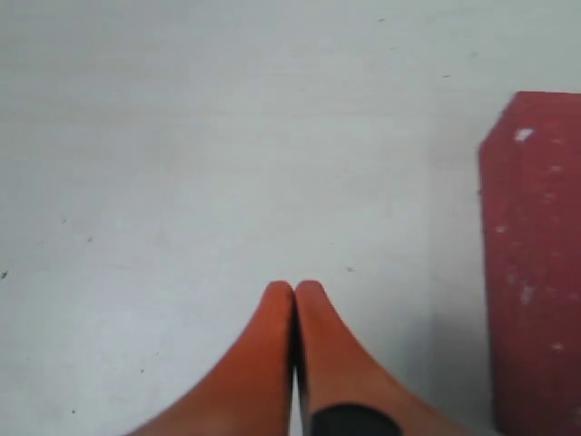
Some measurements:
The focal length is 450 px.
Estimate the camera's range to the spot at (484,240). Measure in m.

0.194 m from the camera.

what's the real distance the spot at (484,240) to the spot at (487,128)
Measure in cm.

Just about 5.7 cm.

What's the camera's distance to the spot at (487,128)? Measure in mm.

The spot at (487,128) sits about 216 mm away.

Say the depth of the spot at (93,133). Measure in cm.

Somewhere near 22.9 cm.

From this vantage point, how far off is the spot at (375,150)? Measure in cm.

Close to 21.6 cm.

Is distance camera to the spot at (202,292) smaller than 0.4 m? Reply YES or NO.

YES

